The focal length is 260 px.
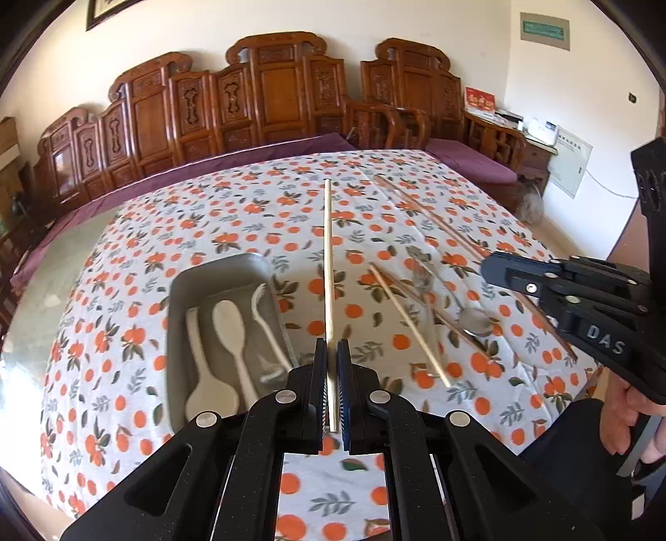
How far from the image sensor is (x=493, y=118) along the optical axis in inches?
48.98

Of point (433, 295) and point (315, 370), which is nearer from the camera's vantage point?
point (315, 370)

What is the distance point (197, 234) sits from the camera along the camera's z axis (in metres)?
0.42

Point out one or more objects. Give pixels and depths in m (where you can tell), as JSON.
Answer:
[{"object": "white spoon", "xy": [233, 329], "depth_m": 0.267}, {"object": "metal spoon", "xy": [475, 323], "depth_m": 0.284}, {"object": "pale chopstick", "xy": [329, 258]}, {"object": "orange-print tablecloth", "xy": [416, 200], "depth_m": 0.499}]

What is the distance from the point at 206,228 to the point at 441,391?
1.498 feet

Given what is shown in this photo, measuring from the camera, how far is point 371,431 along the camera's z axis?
0.07 meters

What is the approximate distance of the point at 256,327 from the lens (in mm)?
283

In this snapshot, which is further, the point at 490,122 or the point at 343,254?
the point at 490,122

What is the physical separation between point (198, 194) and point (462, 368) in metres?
0.63

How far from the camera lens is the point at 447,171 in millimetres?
634

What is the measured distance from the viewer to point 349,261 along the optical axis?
364 mm

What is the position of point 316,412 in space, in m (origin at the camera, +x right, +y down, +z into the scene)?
(-0.005, 0.041, 0.074)

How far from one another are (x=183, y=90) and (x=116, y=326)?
4.175 feet

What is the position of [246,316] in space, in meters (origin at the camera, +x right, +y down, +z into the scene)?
(-0.103, 0.040, 0.294)

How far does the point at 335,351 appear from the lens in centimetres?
11.8

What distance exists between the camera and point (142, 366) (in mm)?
240

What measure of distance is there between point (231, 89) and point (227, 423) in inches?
56.04

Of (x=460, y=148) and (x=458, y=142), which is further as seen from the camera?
(x=458, y=142)
